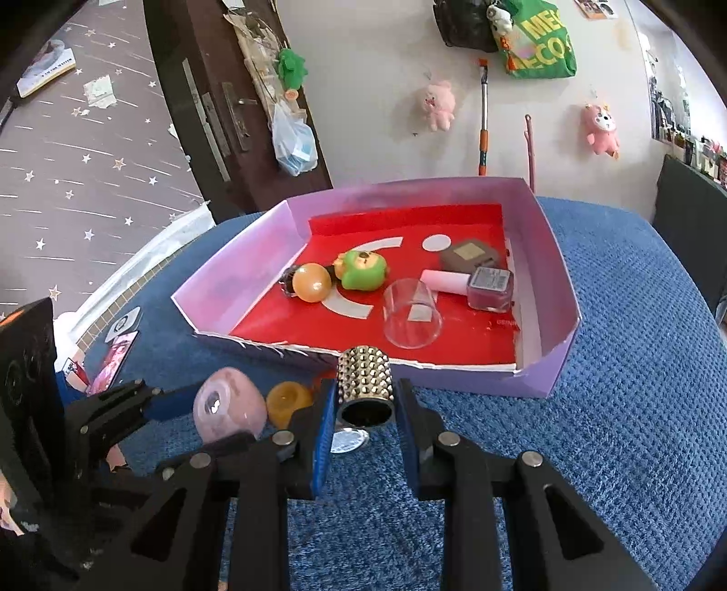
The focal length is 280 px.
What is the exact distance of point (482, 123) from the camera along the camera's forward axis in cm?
88.2

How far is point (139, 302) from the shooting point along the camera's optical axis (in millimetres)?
455

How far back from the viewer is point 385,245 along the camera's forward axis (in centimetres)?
32.5

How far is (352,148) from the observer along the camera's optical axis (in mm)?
1284

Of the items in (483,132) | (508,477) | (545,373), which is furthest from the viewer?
(483,132)

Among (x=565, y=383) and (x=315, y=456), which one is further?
(x=565, y=383)

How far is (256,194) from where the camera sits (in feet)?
2.606

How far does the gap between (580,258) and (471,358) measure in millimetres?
185

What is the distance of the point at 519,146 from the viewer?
0.932 m

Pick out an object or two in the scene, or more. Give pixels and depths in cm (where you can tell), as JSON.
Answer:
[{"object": "purple tray", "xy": [545, 372], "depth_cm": 12.3}, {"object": "clear cup", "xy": [412, 313]}, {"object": "brown square case", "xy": [470, 254], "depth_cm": 23.5}, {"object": "nail polish bottle", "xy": [489, 287], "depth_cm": 19.3}, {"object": "blue cloth", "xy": [636, 409]}, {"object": "gold studded cylinder", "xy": [364, 379], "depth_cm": 11.4}]

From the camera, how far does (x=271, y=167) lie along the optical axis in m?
0.860

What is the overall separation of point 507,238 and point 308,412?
0.275m

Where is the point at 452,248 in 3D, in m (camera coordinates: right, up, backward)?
(0.084, 0.064, -0.251)

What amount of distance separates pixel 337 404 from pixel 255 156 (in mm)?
933

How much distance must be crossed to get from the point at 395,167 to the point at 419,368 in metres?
1.388

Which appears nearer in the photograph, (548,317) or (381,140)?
(548,317)

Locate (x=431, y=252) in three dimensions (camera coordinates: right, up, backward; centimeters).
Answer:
(7.3, 6.8, -28.9)

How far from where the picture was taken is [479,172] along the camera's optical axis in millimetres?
992
